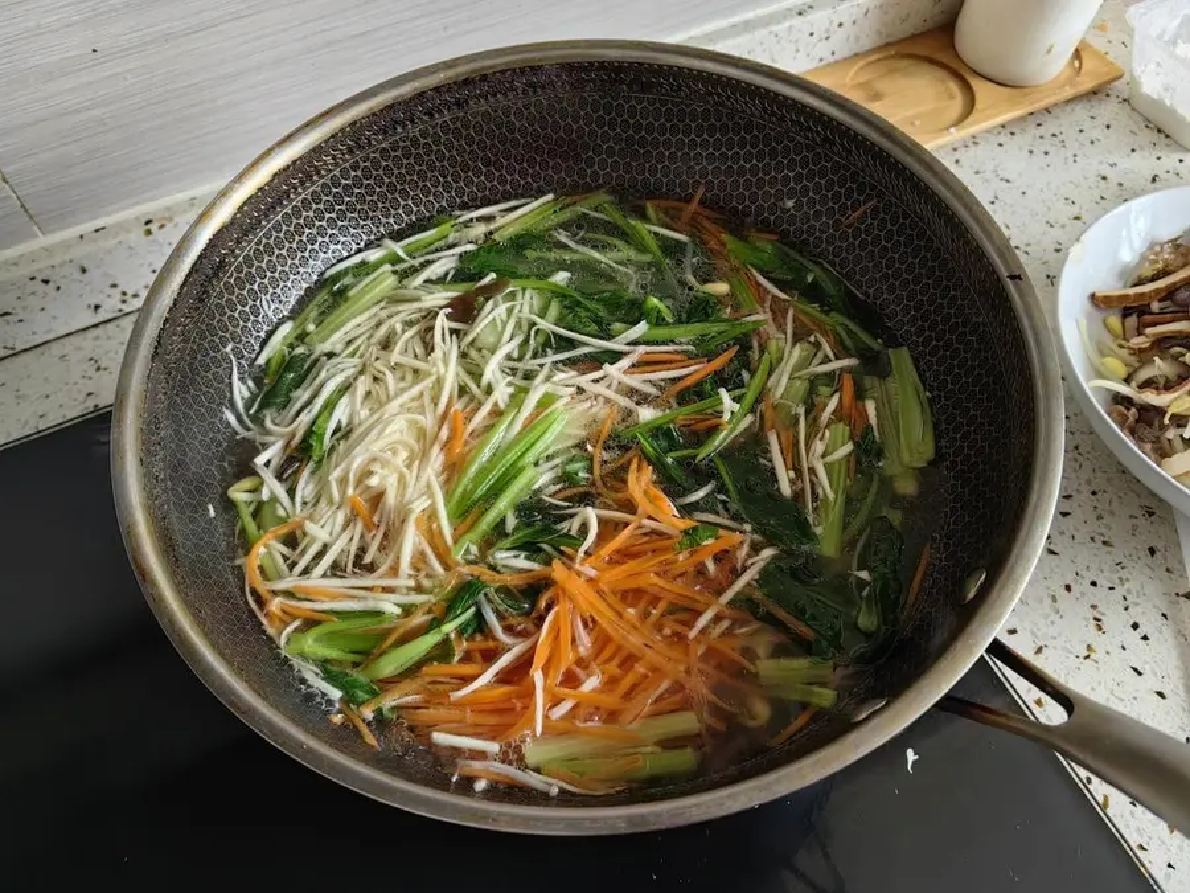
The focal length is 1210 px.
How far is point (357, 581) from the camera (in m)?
0.473
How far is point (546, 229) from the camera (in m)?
0.573
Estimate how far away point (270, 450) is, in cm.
50.5
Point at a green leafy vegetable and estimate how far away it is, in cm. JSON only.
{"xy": [610, 745], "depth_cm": 44.2}
